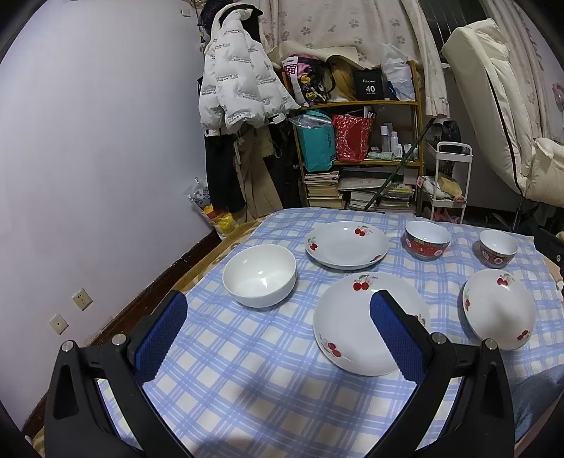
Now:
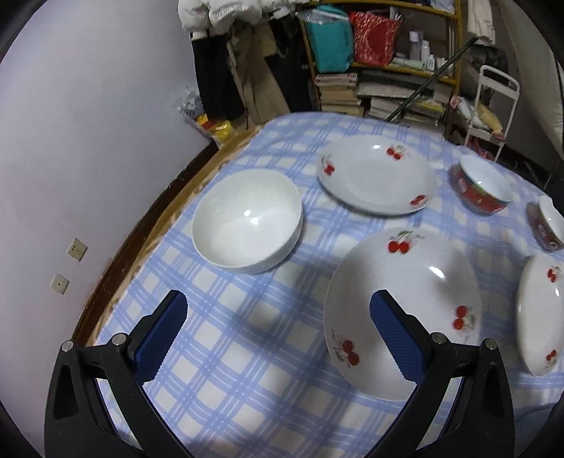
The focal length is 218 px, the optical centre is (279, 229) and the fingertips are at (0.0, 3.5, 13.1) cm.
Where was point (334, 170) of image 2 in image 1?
[317, 247]
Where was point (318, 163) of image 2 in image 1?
[306, 243]
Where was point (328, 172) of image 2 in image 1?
[313, 248]
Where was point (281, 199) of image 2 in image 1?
[283, 262]
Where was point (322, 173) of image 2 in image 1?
[309, 248]
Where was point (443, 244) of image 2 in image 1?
[394, 280]
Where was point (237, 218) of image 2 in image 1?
[251, 277]
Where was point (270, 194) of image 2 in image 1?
[275, 260]
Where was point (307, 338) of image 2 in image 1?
[303, 346]
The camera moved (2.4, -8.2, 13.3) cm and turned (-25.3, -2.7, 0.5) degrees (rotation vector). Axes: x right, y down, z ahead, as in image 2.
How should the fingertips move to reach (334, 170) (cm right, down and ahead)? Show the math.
Same point in image 1: (317, 247)
Lens distortion: too large to triangulate
Depth by eye ≈ 32.9 cm
Right of the camera ≈ 8.8 cm
Down from the camera ≈ -9.3 cm
Offset = (right, down, depth) - fingertips = (8.8, -9.3, 32.9) - (0.0, 3.5, 13.1) = (8.8, -12.8, 19.8) cm
Would closing now pinch that exact spot? no
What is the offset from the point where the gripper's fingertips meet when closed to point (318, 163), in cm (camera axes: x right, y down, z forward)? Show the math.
Same point in image 1: (306, 243)
Lens distortion: too large to triangulate
Depth by eye ≈ 31.3 cm
Right of the camera ≈ 5.9 cm
Down from the camera ≈ -9.8 cm
Offset = (right, down, depth) - fingertips = (5.9, -9.8, 31.3) - (0.0, 3.5, 13.1) = (5.9, -13.3, 18.2) cm
Would closing now pinch that exact spot? no
